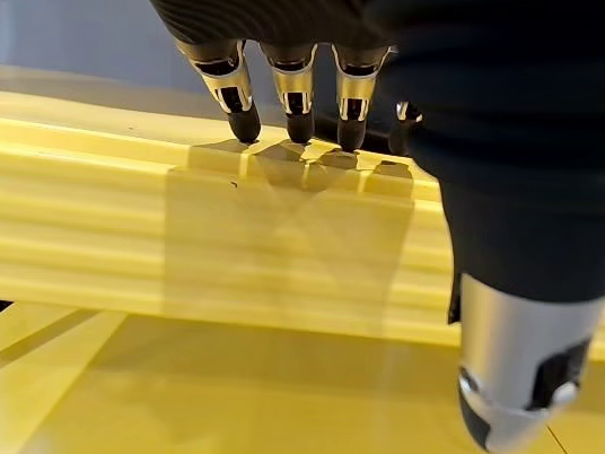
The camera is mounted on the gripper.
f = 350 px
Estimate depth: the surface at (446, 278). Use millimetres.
Roughly 128 mm.
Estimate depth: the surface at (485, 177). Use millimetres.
Roughly 53 mm.
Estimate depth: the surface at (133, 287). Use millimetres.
Roughly 127 mm.
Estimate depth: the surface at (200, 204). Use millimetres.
Roughly 121 mm.
